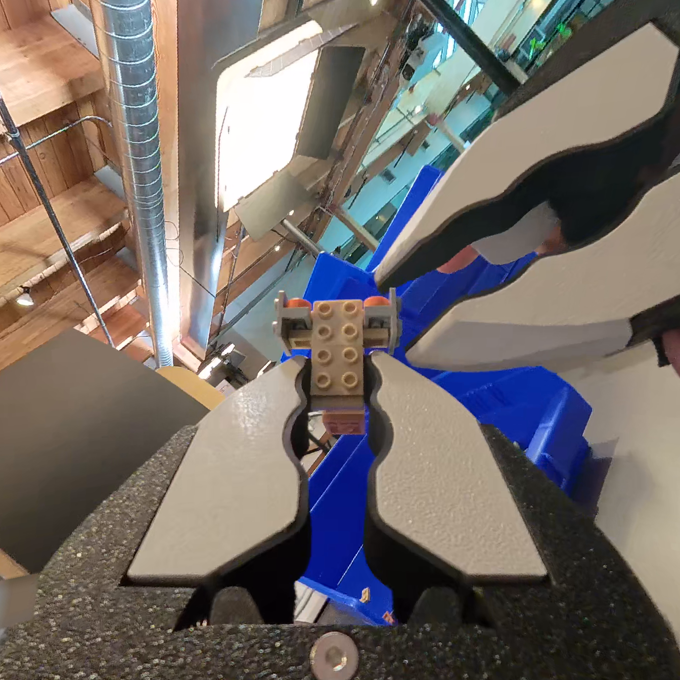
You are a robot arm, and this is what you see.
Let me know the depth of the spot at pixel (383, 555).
Approx. 0.067 m.

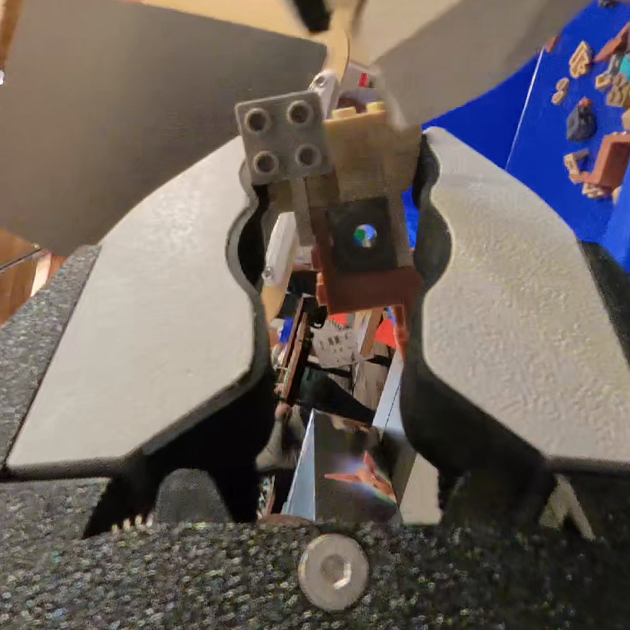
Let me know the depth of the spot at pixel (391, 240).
Approx. 0.121 m.

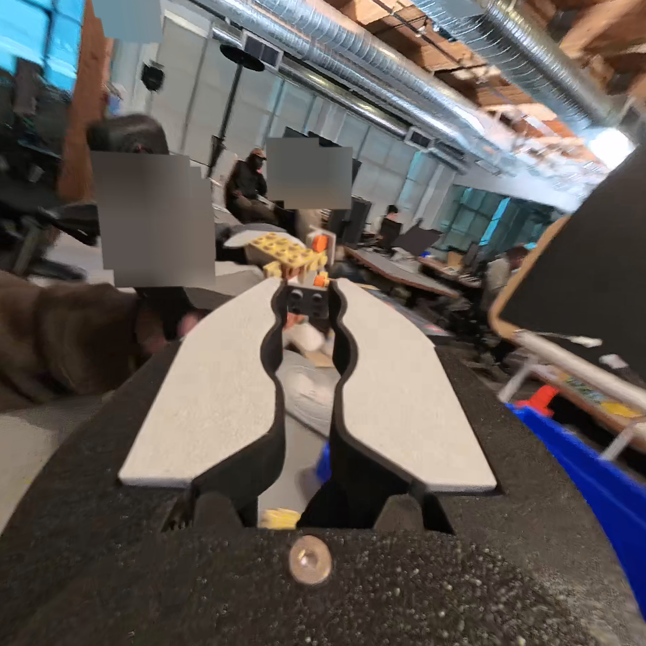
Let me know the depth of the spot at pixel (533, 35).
Approx. 2.844 m.

